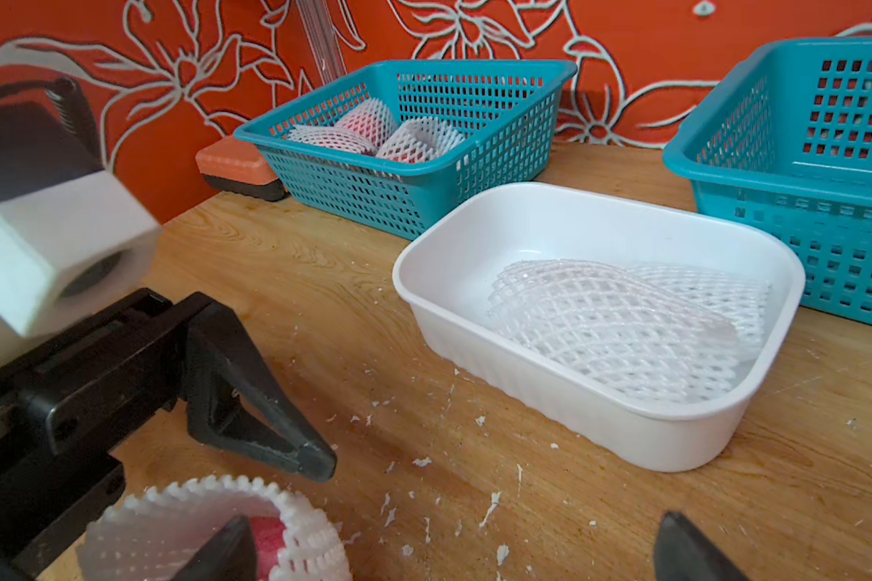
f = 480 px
- fingertip approach distance the white tray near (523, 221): 0.349 m
- side offset from the fingertips to the white tray: right by 0.056 m
